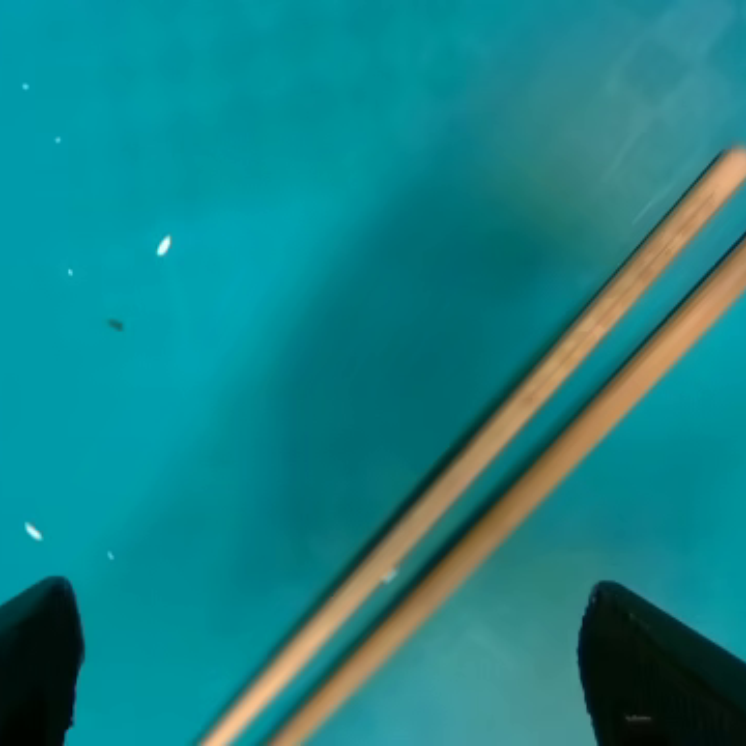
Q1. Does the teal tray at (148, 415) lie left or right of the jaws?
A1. It's left for the teal tray at (148, 415).

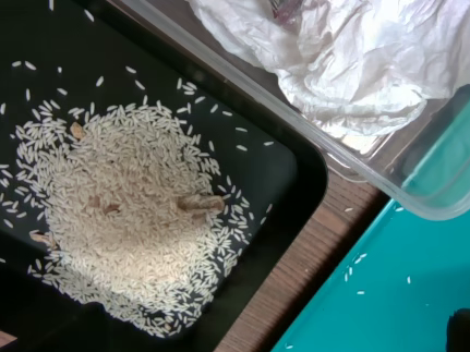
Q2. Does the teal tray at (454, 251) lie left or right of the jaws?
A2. It's right for the teal tray at (454, 251).

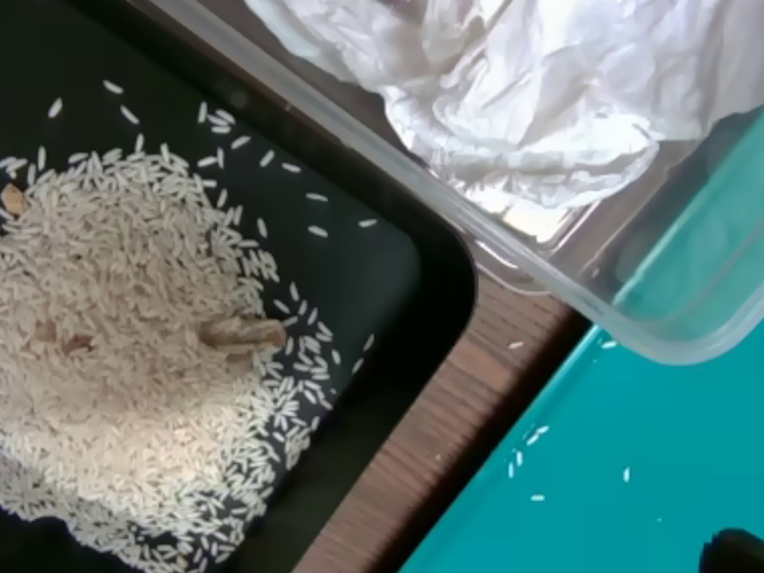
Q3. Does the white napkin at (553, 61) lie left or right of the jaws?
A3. It's right for the white napkin at (553, 61).

